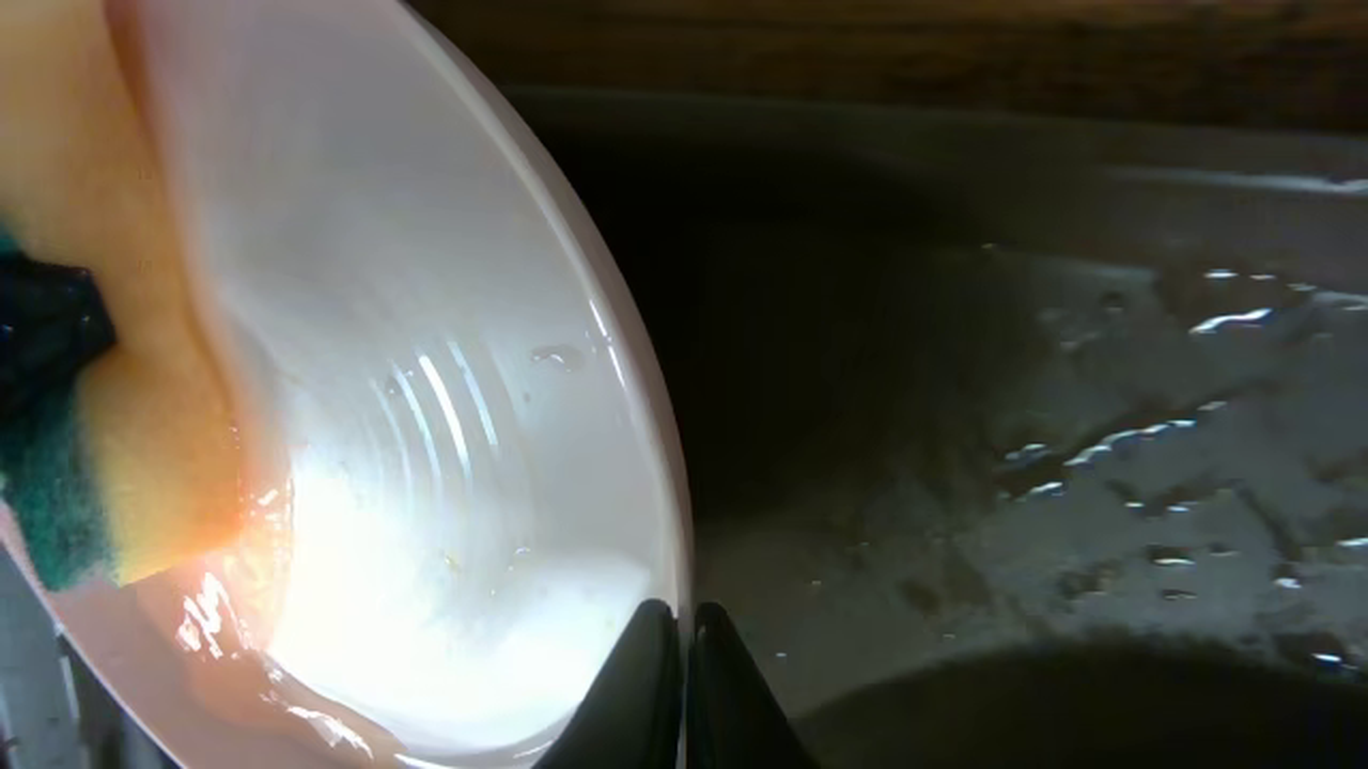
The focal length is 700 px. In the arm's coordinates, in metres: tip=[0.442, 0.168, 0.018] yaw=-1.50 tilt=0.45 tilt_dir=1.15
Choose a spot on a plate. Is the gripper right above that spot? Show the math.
Plate: pixel (387, 633)
Going straight down, the gripper lands at: (730, 564)
Gap right in the image ≈ -0.078 m
Gap up in the image ≈ -0.033 m
Image right, in the arm's axes = (cos(yaw), sin(yaw)) = (cos(-1.50), sin(-1.50)) = (0.071, -0.997)
Image up, in the arm's axes = (-sin(yaw), cos(yaw)) = (0.997, 0.071)
Move = gap right · image right + gap up · image up = -0.078 · (0.071, -0.997) + (-0.033) · (0.997, 0.071) = (-0.038, 0.075) m
Goal = tip + move = (0.442, 0.168) + (-0.038, 0.075) = (0.404, 0.243) m
Length of the move = √((-0.038)² + 0.075²) = 0.084 m
Lined up (within 0.02 m)? 0.084 ≥ 0.02, so no
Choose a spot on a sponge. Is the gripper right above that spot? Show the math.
Sponge: pixel (120, 458)
Going straight down, the gripper lands at: (730, 564)
Gap right in the image ≈ -0.124 m
Gap up in the image ≈ 0.008 m
Image right, in the arm's axes = (cos(yaw), sin(yaw)) = (cos(-1.50), sin(-1.50)) = (0.071, -0.997)
Image up, in the arm's axes = (-sin(yaw), cos(yaw)) = (0.997, 0.071)
Move = gap right · image right + gap up · image up = -0.124 · (0.071, -0.997) + 0.008 · (0.997, 0.071) = (-0.001, 0.124) m
Goal = tip + move = (0.442, 0.168) + (-0.001, 0.124) = (0.441, 0.292) m
Length of the move = √((-0.001)² + 0.124²) = 0.124 m
Lined up (within 0.02 m)? 0.124 ≥ 0.02, so no
